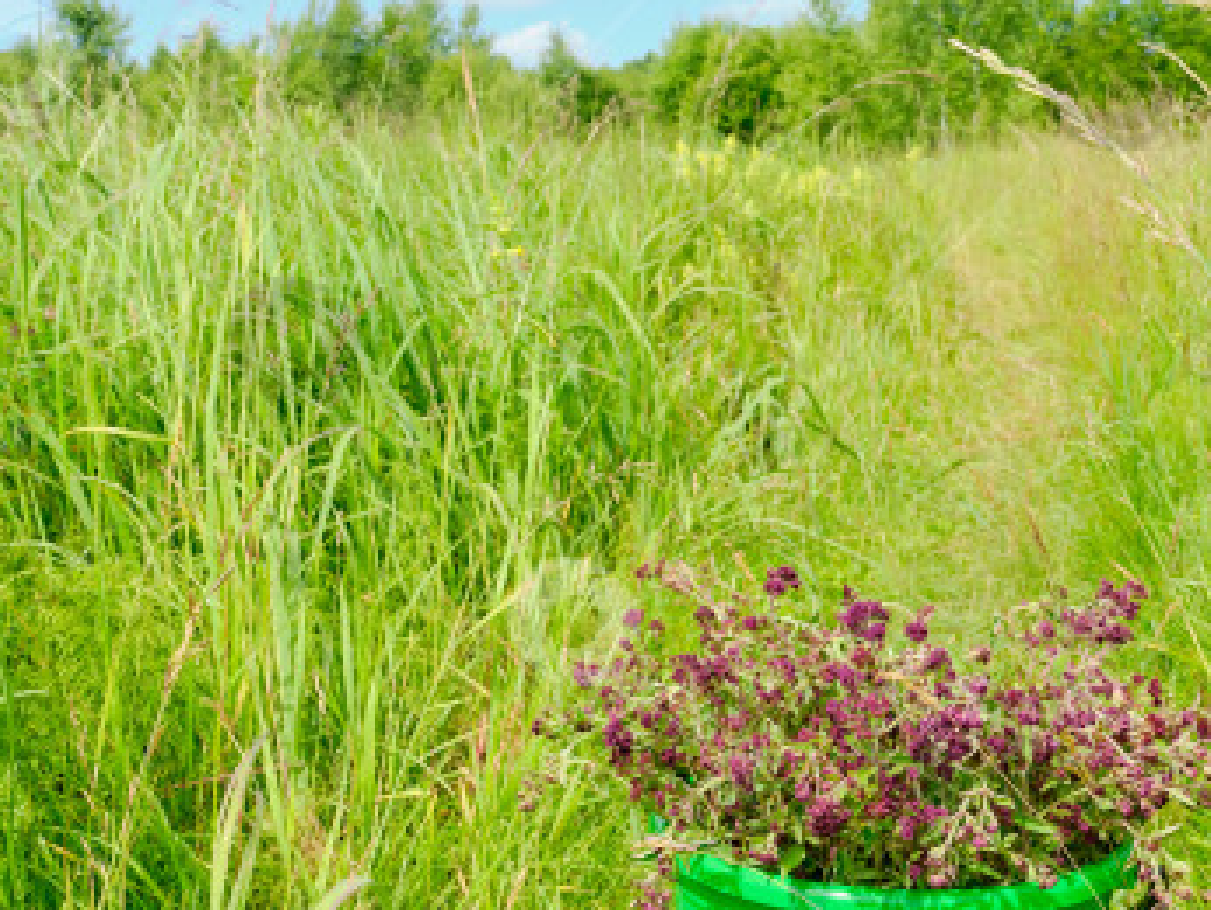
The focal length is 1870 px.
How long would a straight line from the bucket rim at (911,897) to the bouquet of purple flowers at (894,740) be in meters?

about 0.126 m

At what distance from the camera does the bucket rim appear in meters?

about 1.150 m

